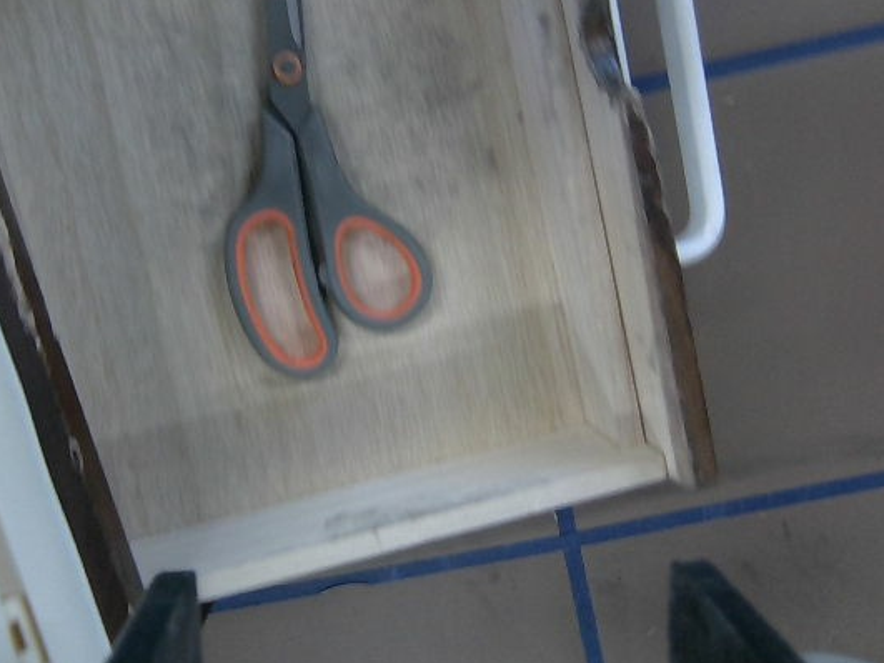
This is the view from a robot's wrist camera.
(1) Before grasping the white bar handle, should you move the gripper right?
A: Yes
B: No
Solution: A: Yes
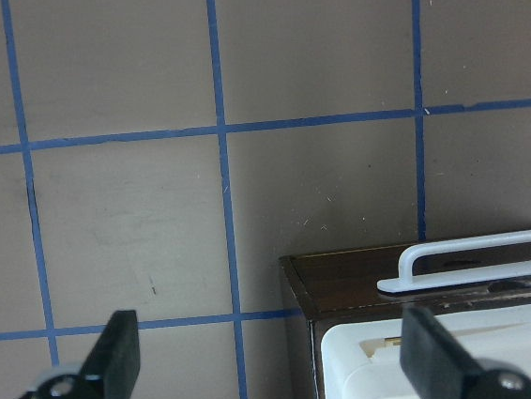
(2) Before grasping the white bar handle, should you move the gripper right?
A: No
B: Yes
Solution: B: Yes
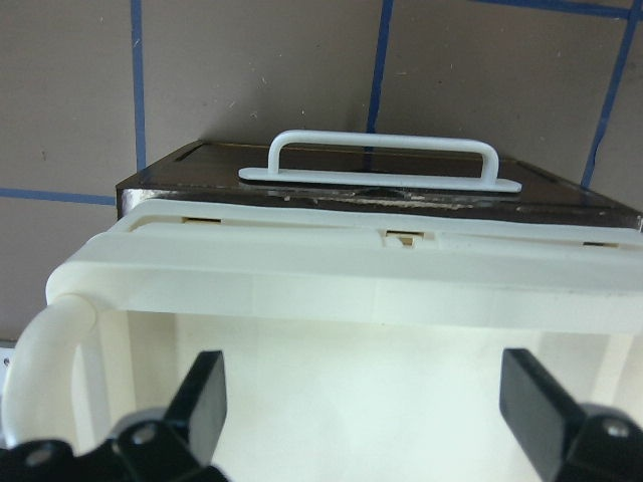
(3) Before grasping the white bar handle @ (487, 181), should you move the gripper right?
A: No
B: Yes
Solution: B: Yes
